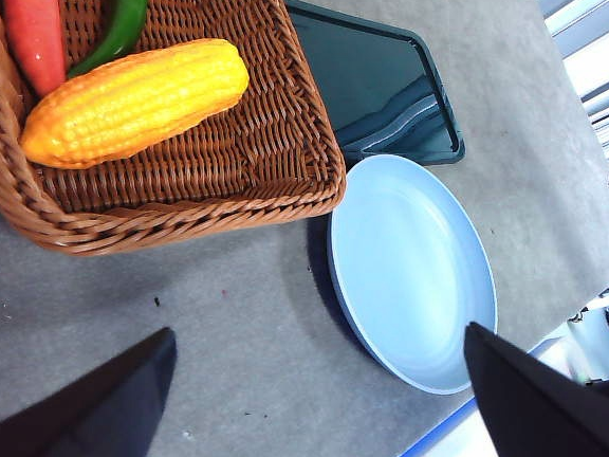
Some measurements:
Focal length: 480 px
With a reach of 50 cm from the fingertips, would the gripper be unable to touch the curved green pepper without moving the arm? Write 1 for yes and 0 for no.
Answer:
0
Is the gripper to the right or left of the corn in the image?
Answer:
Right.
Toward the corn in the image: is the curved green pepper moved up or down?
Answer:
Down.
